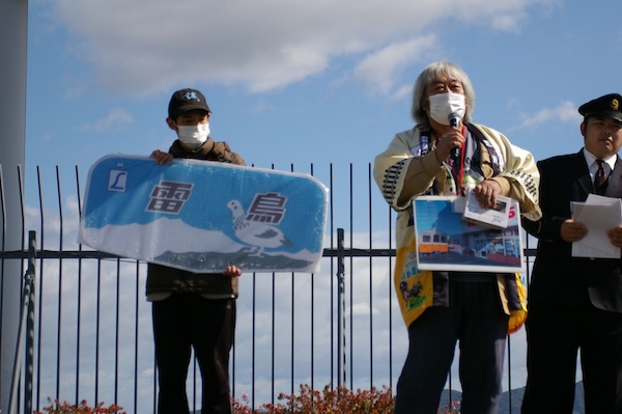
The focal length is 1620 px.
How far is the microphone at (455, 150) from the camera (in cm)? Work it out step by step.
Opposite edges: (453, 111), (456, 158)
Actual size parallel to the image plane ≈ 17.7 cm
Size in pixels = √((456 - 453)² + (158 - 111)²) = 47 px
Depth = focal length × actual size / size in pixels = 1620 × 17.7 / 47 = 610.1 cm
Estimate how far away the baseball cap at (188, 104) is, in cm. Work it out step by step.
Opposite edges: (168, 117), (210, 109)
Actual size parallel to the image plane ≈ 17.3 cm
Size in pixels = √((210 - 168)² + (117 - 109)²) = 43 px
Depth = focal length × actual size / size in pixels = 1620 × 17.3 / 43 = 651.8 cm
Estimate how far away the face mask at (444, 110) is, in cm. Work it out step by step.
Opposite edges: (429, 110), (465, 110)
Actual size parallel to the image plane ≈ 14.0 cm
Size in pixels = 465 - 429 = 36 px
Depth = focal length × actual size / size in pixels = 1620 × 14.0 / 36 = 630.0 cm
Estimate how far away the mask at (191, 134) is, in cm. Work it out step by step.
Opposite edges: (177, 133), (209, 133)
Actual size parallel to the image plane ≈ 12.8 cm
Size in pixels = 209 - 177 = 32 px
Depth = focal length × actual size / size in pixels = 1620 × 12.8 / 32 = 648.0 cm
